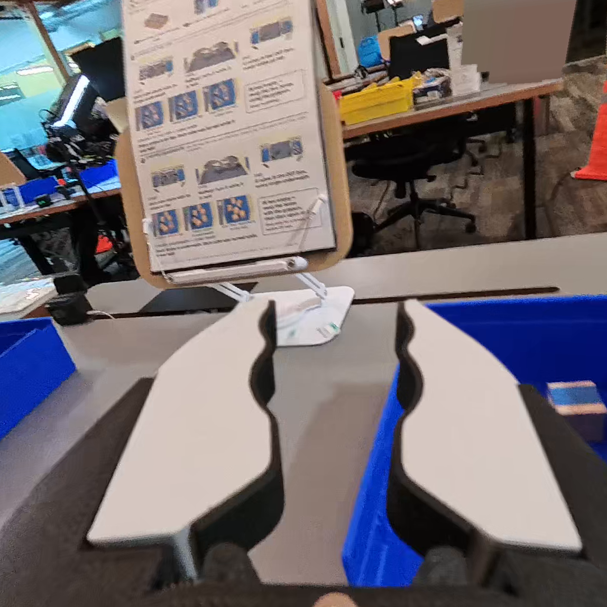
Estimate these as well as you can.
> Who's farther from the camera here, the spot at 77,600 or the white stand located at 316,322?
the white stand located at 316,322
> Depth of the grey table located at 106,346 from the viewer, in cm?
83.6 cm
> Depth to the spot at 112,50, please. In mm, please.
2041 mm
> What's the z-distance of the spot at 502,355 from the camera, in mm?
440 mm
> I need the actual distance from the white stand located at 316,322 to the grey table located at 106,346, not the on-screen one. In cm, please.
42.5 cm
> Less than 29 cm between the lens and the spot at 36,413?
no
